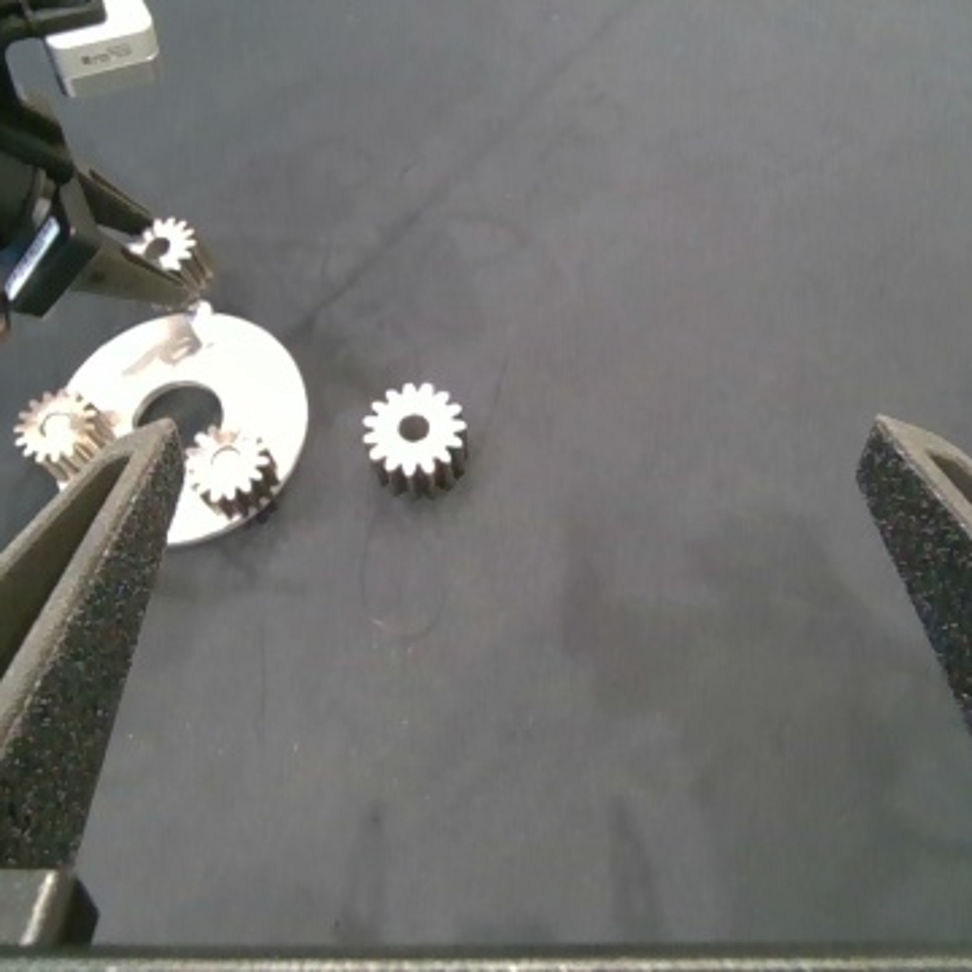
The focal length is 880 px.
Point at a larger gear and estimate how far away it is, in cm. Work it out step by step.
Location: (414, 436)
Edge pixels: (415, 384), (415, 495)
Span in pixels = 495 - 384 = 111 px
Physical span: about 5.6 cm
Depth = focal length * physical span / span in pixels = 880 * 5.6 / 111 = 44.4 cm
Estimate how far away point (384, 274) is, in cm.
51.2
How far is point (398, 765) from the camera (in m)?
0.398
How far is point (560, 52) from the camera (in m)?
0.579
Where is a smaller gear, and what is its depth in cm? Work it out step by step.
Location: (228, 460)
Edge pixels: (197, 436), (266, 505)
Span in pixels = sqrt((266 - 197)^2 + (505 - 436)^2) = 98 px
Physical span: about 5.0 cm
Depth = focal length * physical span / span in pixels = 880 * 5.0 / 98 = 44.9 cm
